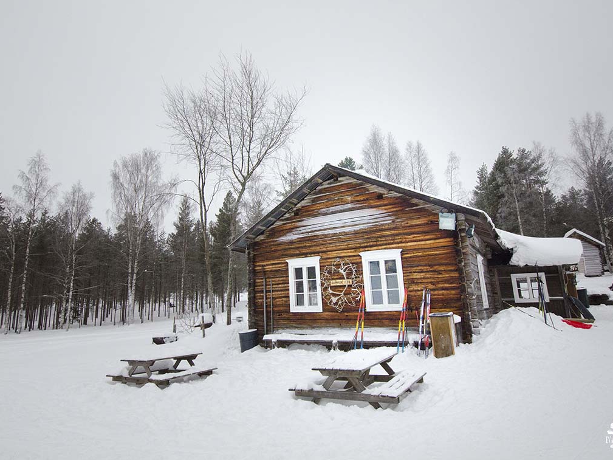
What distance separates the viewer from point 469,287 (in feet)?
32.8

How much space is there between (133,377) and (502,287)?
17.3 meters

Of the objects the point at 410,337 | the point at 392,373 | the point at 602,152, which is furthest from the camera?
the point at 602,152

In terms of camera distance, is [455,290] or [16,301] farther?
[16,301]

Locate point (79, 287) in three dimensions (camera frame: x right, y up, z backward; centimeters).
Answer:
(-2228, -567, -3369)

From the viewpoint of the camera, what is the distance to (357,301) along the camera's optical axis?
11182 millimetres

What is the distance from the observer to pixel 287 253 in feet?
41.5

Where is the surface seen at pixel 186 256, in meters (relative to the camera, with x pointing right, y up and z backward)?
(-13.35, -2.89, -38.20)

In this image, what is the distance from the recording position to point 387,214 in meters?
11.1

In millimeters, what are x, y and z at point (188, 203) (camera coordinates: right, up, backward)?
(-13899, 3066, -40329)

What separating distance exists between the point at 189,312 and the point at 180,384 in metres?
38.7

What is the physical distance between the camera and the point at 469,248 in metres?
11.0

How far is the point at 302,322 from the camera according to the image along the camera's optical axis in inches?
473

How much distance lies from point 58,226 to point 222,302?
1791cm

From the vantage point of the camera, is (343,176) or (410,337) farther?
(343,176)

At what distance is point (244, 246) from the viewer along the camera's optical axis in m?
13.4

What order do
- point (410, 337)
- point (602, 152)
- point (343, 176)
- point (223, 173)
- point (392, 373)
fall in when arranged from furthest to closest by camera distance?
1. point (602, 152)
2. point (223, 173)
3. point (343, 176)
4. point (410, 337)
5. point (392, 373)

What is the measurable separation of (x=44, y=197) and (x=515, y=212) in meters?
39.0

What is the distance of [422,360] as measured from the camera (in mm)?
8728

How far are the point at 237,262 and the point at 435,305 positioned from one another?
29.0 meters

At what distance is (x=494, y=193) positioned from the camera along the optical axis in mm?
35788

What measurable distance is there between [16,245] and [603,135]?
155ft

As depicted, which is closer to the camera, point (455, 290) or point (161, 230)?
point (455, 290)
